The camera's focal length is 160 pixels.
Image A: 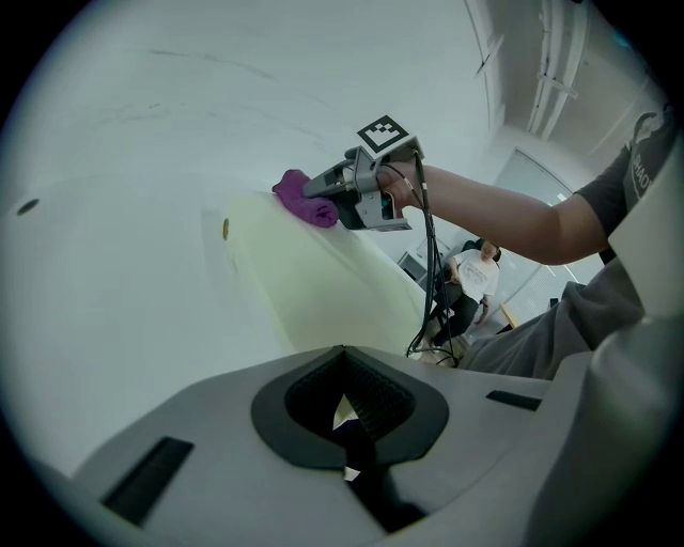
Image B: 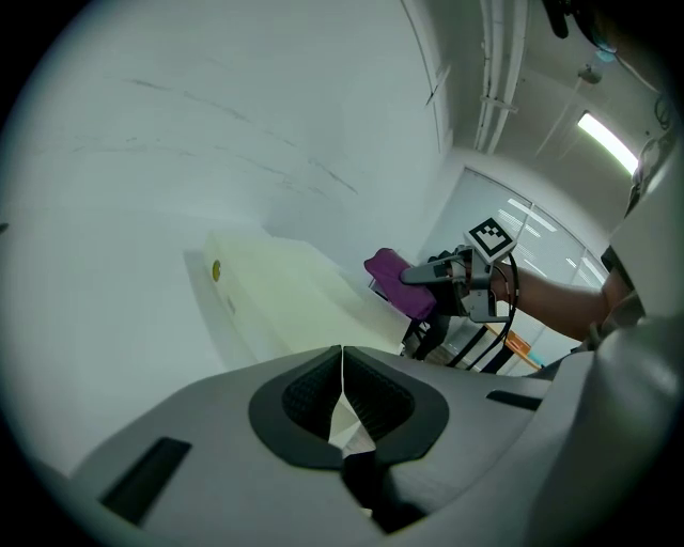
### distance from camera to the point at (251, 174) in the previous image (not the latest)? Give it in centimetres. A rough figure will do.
About 42 centimeters.

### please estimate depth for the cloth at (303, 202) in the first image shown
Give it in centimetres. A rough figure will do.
About 25 centimeters.

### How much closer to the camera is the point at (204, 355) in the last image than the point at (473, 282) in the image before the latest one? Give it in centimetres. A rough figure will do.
141 centimeters.

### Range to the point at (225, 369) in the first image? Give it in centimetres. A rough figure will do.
About 12 centimeters.

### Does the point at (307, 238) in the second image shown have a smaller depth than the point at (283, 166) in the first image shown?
No.

